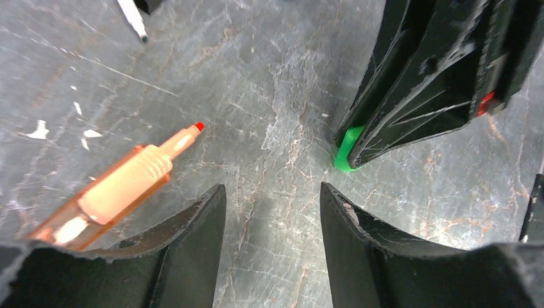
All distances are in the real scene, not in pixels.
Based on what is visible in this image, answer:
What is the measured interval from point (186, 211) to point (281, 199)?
96mm

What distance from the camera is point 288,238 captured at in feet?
0.616

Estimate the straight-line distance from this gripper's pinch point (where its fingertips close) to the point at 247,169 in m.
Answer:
0.044

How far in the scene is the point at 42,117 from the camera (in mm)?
155

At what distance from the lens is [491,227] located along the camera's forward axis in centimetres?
25.5

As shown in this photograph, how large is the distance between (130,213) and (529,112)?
1.359ft

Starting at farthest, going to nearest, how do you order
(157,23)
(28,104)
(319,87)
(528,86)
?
(528,86), (319,87), (157,23), (28,104)

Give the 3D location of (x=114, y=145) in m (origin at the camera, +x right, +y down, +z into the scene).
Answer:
(-0.096, -0.006, 0.164)

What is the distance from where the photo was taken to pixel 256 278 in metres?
0.175

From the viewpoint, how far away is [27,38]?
161 mm

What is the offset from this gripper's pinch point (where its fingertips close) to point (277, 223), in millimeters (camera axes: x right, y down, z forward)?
(3, 28, 38)

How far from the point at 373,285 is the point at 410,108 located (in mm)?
132

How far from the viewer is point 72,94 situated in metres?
0.162

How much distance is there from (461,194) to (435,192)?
0.031 meters

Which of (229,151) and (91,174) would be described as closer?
(91,174)

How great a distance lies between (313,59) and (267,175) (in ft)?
0.345

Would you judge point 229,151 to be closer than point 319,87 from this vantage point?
Yes

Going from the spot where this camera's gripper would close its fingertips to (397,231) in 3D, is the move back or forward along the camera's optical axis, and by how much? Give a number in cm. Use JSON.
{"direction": "back", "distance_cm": 6.6}

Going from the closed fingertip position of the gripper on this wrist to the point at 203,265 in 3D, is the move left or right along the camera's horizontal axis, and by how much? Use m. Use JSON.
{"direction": "left", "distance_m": 0.024}

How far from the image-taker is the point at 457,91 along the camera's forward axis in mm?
166

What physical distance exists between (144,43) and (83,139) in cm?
7.3

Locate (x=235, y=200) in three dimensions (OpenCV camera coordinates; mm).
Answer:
(-27, 30, 181)

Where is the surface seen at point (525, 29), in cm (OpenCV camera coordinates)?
(11.6, -5.8, 12.8)

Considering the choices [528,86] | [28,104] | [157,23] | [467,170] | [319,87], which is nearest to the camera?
[28,104]

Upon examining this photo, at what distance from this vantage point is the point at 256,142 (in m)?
0.195

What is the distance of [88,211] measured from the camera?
14.2cm

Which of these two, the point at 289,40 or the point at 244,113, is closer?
the point at 244,113
